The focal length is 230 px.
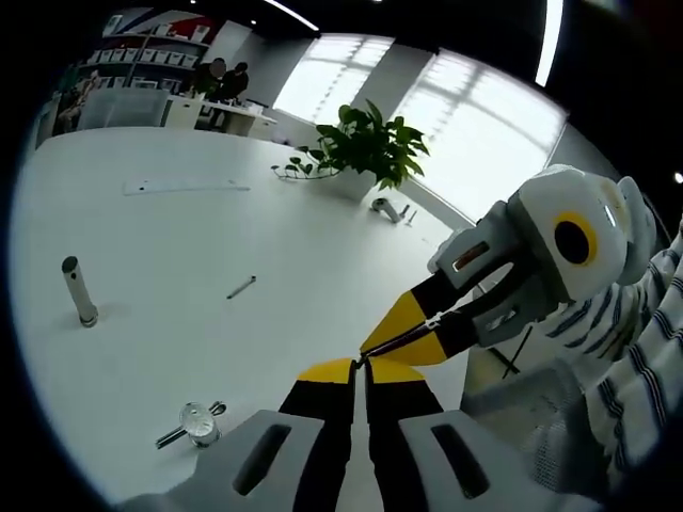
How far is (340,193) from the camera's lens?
78.5 cm

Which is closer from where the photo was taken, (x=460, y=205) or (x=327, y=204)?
(x=327, y=204)

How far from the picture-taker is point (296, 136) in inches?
116.16

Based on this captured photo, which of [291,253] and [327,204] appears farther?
[327,204]

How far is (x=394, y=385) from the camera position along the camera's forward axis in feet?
0.254

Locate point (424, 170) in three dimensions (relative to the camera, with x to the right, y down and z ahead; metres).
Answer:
(0.736, -0.981, 2.239)

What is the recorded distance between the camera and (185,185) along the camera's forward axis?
1.074 feet

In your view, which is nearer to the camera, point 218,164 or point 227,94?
point 218,164

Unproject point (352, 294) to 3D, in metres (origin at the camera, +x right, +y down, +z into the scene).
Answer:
(-0.006, 0.053, 0.342)

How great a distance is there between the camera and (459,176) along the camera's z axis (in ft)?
6.812

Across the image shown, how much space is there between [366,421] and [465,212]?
2.339 metres

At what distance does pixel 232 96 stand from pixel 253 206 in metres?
3.467

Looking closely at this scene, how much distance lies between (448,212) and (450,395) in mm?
2161

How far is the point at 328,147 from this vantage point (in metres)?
0.686

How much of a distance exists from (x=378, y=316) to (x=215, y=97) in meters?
3.547

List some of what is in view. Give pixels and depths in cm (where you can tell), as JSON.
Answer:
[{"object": "potted plant", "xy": [363, 150], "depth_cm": 67.7}, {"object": "metal pin", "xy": [78, 290]}]

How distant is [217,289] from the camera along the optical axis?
21.4 centimetres

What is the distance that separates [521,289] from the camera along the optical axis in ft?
0.362
